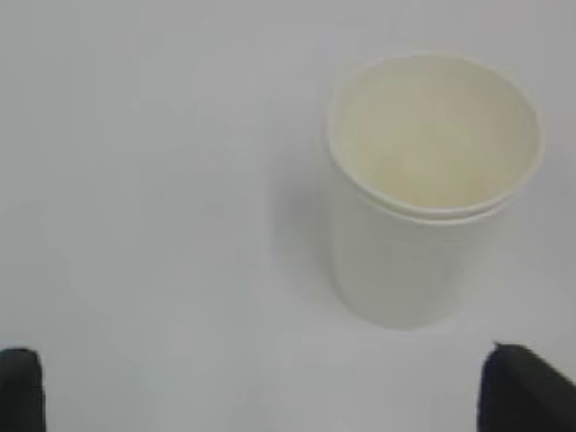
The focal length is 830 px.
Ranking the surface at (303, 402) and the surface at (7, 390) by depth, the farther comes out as the surface at (303, 402).
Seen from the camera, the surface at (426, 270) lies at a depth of 28 cm.
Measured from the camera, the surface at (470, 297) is 34 cm away.
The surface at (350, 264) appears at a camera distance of 30 cm.
